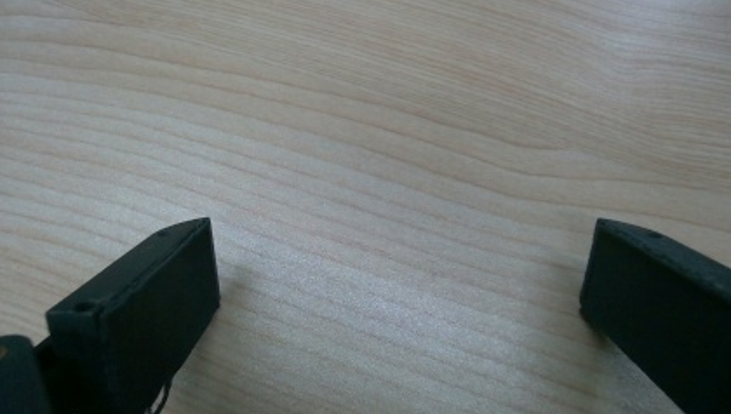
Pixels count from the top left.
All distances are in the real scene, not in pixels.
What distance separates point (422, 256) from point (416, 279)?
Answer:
roughly 6mm
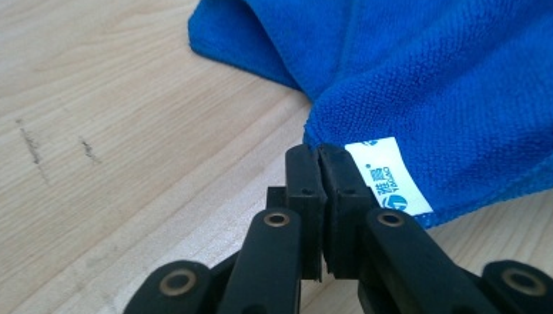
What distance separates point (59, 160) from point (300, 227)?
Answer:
roughly 130mm
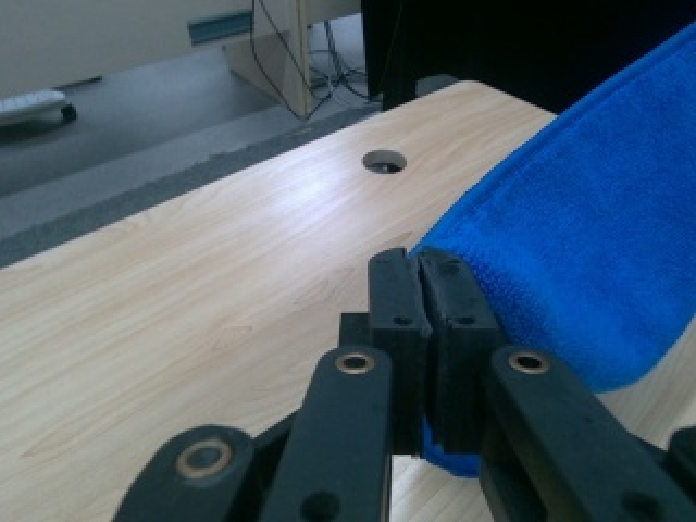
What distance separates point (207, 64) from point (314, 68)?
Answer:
roughly 479mm
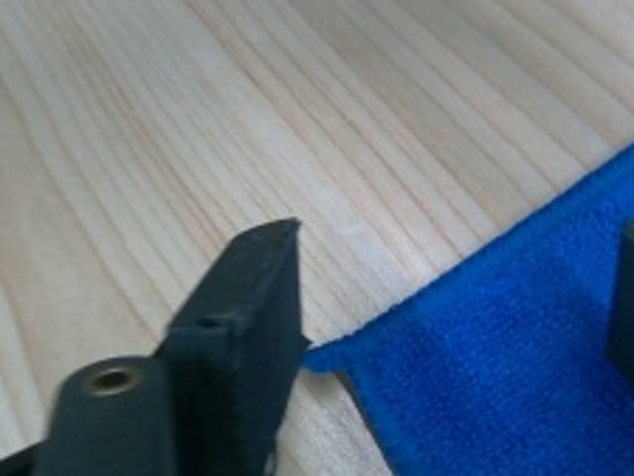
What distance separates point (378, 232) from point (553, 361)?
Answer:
roughly 43mm
